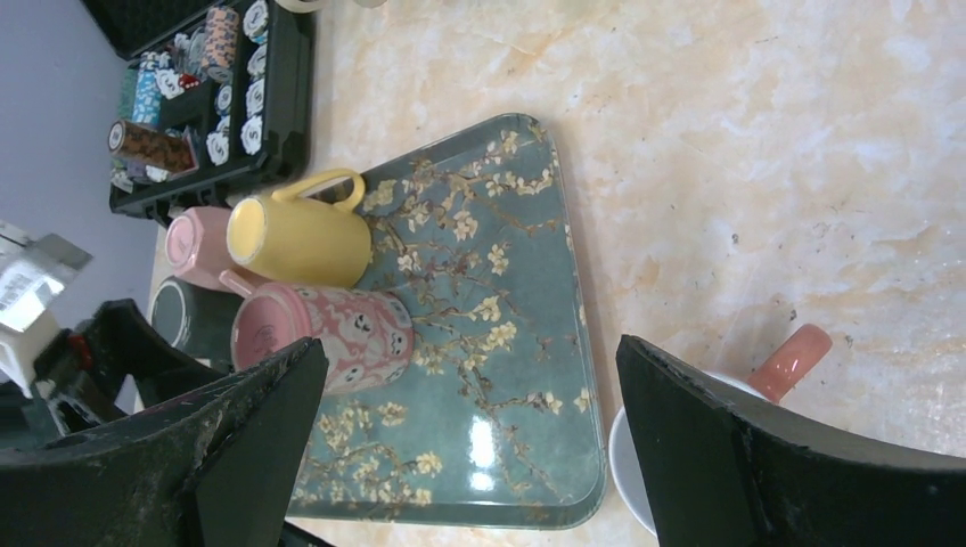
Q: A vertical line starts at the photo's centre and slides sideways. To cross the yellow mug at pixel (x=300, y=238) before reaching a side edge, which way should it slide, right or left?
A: left
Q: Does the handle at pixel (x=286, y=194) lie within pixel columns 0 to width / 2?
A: yes
